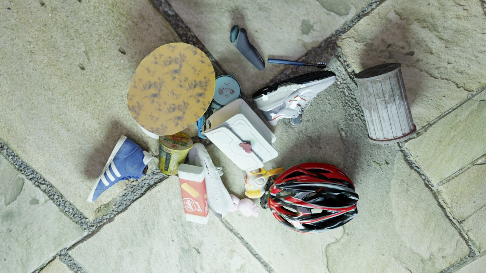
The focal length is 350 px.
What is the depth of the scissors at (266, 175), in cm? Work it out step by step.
Opposite edges: (252, 175), (283, 167)
Physical size across the view: about 9.9 cm
Size in the image = sqrt((283 - 252)^2 + (175 - 167)^2) = 32 px
Depth = focal length * physical size / size in the image = 350 * 9.9 / 32 = 108.3 cm
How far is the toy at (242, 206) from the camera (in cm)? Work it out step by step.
Opposite edges: (230, 194), (258, 216)
Physical size across the view: about 11.5 cm
Size in the image = sqrt((258 - 230)^2 + (216 - 194)^2) = 36 px
Depth = focal length * physical size / size in the image = 350 * 11.5 / 36 = 111.8 cm
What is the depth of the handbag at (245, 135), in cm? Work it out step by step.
Opposite edges: (214, 112), (262, 166)
Physical size across the view: about 20.8 cm
Size in the image = sqrt((262 - 214)^2 + (166 - 112)^2) = 72 px
Depth = focal length * physical size / size in the image = 350 * 20.8 / 72 = 101.1 cm
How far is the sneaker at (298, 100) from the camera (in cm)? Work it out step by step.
Opposite edges: (257, 107), (335, 79)
Physical size across the view: about 23.9 cm
Size in the image = sqrt((335 - 257)^2 + (107 - 79)^2) = 83 px
Depth = focal length * physical size / size in the image = 350 * 23.9 / 83 = 100.8 cm
